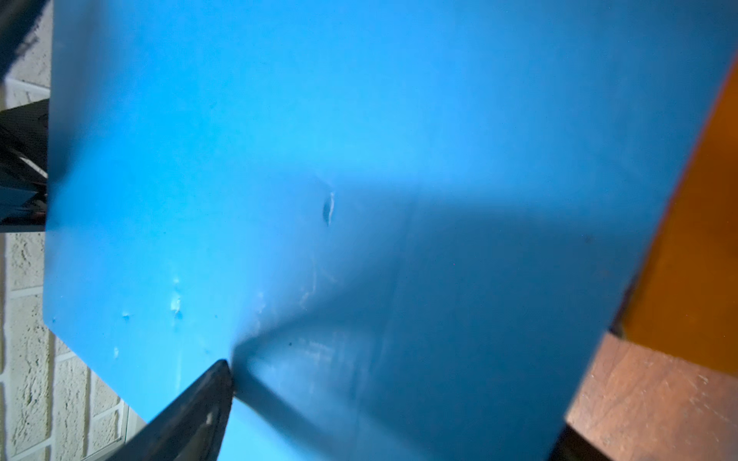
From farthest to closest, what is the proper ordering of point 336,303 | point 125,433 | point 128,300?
point 125,433
point 128,300
point 336,303

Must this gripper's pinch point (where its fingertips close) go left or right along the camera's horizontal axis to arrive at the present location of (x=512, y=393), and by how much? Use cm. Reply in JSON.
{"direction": "right", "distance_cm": 3.7}

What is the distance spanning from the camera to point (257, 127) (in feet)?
0.252

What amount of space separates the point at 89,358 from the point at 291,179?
0.546ft

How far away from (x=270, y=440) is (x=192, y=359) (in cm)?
4.3

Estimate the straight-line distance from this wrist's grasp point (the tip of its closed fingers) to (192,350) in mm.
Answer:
69

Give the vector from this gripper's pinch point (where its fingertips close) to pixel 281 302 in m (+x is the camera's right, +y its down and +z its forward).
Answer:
(-0.025, -0.028, -0.012)

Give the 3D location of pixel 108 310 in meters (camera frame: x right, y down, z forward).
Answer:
(-0.125, 0.039, 0.130)

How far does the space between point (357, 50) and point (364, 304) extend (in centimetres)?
5.9

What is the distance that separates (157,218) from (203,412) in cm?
7.1

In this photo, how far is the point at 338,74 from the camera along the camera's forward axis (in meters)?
0.063

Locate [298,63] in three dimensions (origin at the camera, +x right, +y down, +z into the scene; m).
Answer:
(-0.016, -0.040, 0.068)

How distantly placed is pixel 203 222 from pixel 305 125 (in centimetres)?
5.4

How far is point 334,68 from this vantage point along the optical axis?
0.063 meters

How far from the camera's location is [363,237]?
2.62 inches

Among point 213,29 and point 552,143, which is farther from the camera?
point 213,29

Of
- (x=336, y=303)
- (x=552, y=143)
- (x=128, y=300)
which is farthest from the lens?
(x=128, y=300)

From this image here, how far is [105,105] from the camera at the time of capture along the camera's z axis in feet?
0.383

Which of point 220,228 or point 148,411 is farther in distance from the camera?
point 148,411

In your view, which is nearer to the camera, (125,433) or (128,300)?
(128,300)

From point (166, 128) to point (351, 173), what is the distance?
8.2 cm

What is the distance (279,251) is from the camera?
3.15 inches

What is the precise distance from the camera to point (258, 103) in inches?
2.99

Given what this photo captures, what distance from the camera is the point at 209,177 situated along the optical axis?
8.9cm

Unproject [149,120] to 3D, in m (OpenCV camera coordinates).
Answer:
(-0.083, -0.040, 0.103)

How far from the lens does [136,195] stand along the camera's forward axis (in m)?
0.111

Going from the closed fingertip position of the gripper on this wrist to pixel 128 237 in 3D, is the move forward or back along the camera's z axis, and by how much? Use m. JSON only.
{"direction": "forward", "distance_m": 0.021}
